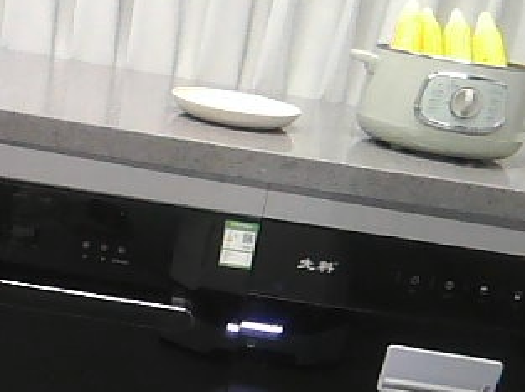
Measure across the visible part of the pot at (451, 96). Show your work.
True size ≈ 12.4 cm
Endpoints: (443, 155), (457, 61)
Apparent size = √((457 − 443)² + (155 − 61)²) = 95 px
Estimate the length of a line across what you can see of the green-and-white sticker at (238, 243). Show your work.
True size ≈ 6.2 cm
Endpoints: (235, 267), (242, 222)
Apparent size = √((242 − 235)² + (267 − 222)²) = 46 px
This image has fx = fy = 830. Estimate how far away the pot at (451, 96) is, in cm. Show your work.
Distance from the camera = focal length × true size ÷ apparent size = 830 × 12.4 ÷ 95 = 108.3 cm
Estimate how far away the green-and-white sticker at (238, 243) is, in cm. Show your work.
Distance from the camera = focal length × true size ÷ apparent size = 830 × 6.2 ÷ 46 = 111.9 cm
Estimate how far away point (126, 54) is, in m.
1.64
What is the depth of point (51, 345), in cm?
118.6
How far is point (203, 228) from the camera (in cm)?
111.4
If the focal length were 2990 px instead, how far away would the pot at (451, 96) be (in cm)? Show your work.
Distance from the camera = focal length × true size ÷ apparent size = 2990 × 12.4 ÷ 95 = 390.3 cm
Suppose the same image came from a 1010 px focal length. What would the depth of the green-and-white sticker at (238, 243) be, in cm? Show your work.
Distance from the camera = focal length × true size ÷ apparent size = 1010 × 6.2 ÷ 46 = 136.1 cm
